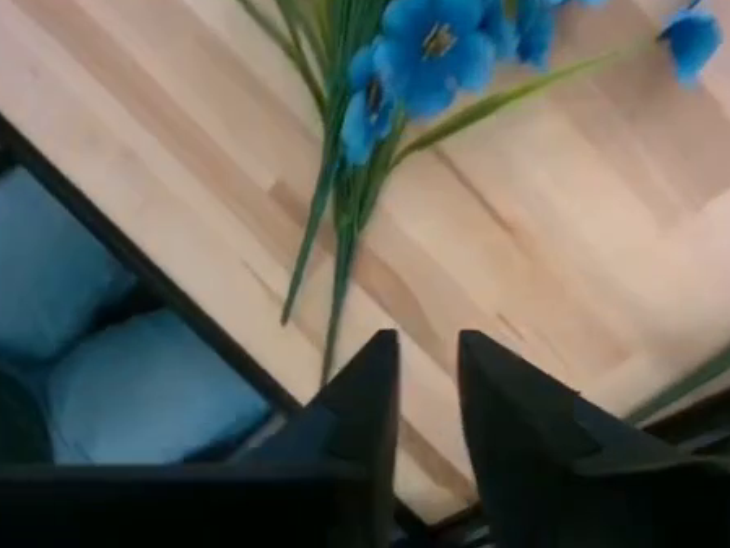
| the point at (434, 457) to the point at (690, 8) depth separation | 14.2 cm |
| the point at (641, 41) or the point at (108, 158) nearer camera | the point at (641, 41) |
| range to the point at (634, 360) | 24.6 cm |
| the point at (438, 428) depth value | 31.0 cm |
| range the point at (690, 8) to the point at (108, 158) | 29.4 cm |
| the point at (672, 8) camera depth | 18.2 cm |
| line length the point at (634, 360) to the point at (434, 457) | 13.4 cm |
